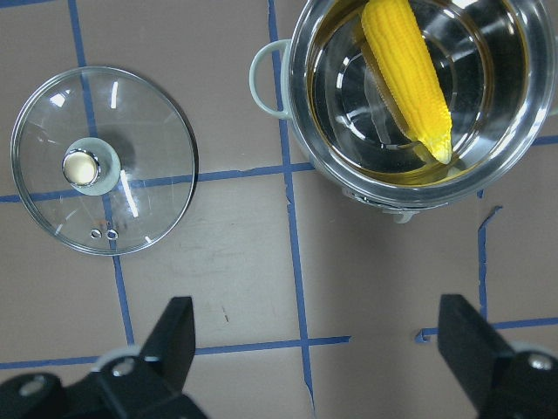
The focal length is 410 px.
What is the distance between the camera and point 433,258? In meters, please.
roughly 0.528 meters
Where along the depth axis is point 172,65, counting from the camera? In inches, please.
roughly 19.7 inches
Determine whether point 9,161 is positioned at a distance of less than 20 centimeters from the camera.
no
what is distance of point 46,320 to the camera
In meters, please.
roughly 0.559 meters
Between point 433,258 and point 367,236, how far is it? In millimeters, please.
roughly 91 millimeters
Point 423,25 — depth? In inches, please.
roughly 17.5 inches
